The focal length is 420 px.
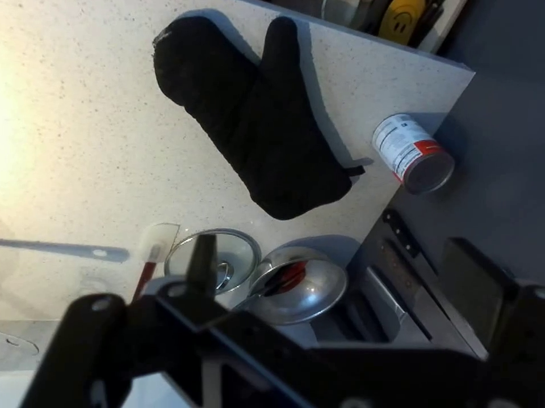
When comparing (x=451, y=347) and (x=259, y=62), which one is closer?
(x=259, y=62)

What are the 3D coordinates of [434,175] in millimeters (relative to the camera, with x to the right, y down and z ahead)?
(228, -41, 604)

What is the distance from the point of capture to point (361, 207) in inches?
30.44

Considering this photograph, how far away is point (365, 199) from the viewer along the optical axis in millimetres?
762

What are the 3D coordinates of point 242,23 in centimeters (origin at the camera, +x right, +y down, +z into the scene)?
(-3.6, -21.8, 50.1)

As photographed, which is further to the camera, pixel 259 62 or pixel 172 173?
pixel 172 173

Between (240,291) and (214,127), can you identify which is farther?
(240,291)

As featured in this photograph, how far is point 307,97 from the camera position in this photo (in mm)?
561

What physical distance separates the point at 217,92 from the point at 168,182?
0.183 metres

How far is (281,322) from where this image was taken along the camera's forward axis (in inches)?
32.93

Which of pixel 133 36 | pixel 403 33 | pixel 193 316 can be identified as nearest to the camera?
pixel 193 316

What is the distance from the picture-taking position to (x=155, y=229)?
679 mm

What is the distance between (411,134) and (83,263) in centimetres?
56.3

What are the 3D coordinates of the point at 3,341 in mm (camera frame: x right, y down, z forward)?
(-479, 246, 716)

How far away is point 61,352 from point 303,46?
1.706 feet

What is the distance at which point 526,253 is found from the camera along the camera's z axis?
53.5 cm

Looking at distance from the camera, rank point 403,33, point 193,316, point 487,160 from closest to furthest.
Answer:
point 193,316 < point 487,160 < point 403,33

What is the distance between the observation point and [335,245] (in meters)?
0.827

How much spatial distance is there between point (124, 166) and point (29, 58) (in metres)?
0.181

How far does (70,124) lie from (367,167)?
1.517 ft

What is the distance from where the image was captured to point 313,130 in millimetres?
588

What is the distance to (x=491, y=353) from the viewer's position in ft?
0.290

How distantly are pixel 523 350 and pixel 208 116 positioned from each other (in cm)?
47.6
